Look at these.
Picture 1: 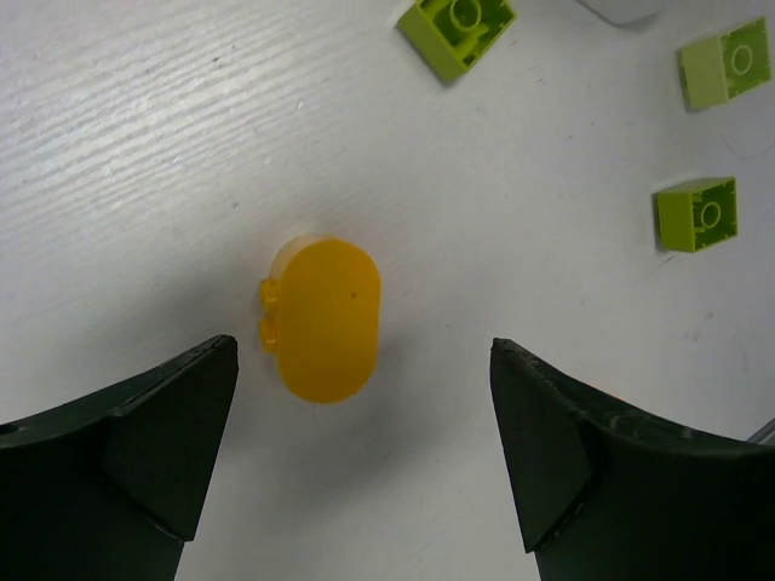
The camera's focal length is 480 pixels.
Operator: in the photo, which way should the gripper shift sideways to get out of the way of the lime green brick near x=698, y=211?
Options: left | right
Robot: left
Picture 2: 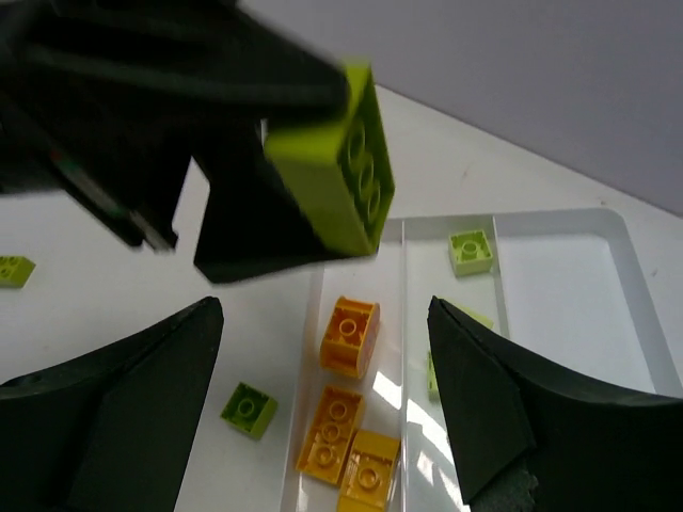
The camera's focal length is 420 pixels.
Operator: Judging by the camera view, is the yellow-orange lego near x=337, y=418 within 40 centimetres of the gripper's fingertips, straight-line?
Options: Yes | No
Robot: Yes
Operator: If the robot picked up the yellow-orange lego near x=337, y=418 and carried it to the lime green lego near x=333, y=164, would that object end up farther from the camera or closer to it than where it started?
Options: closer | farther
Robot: closer
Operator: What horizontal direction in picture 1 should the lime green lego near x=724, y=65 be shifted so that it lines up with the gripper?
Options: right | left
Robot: left
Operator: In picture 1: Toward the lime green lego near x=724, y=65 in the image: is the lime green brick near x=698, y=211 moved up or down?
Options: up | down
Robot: up
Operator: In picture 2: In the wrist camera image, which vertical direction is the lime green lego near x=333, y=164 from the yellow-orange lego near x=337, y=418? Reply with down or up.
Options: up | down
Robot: up
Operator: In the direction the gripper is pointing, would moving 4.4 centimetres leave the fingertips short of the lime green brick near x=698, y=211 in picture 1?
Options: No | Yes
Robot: Yes
